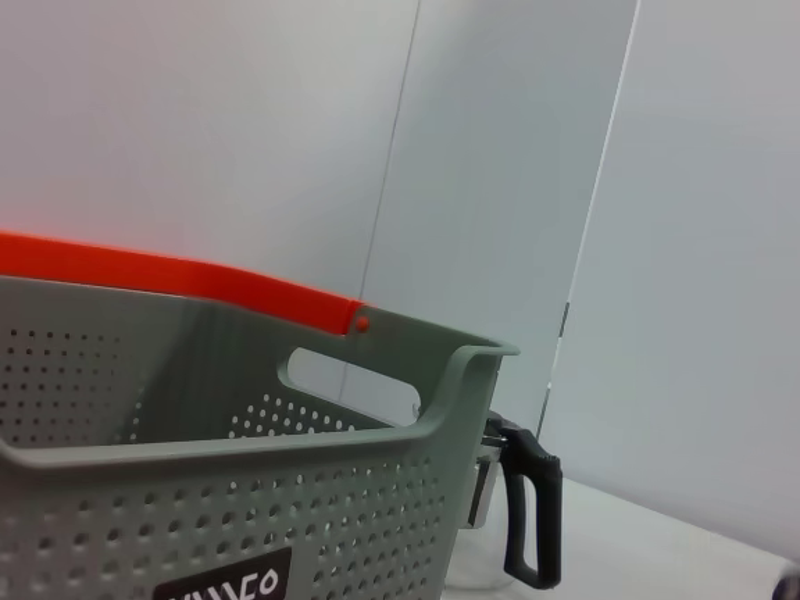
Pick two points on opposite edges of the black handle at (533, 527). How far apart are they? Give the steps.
Physical span ≈ 10.9 cm
Opposite edges: (524, 430), (539, 589)
Span in pixels = √((539 − 524)² + (589 − 430)²) = 160 px
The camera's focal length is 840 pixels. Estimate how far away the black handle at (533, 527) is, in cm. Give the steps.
Depth = focal length × physical span ÷ span in pixels = 840 × 10.9 ÷ 160 = 57.2 cm
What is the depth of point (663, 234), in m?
0.95
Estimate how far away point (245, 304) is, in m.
0.55
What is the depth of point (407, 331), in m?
0.48
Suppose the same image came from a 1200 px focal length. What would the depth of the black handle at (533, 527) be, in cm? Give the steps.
Depth = focal length × physical span ÷ span in pixels = 1200 × 10.9 ÷ 160 = 81.8 cm
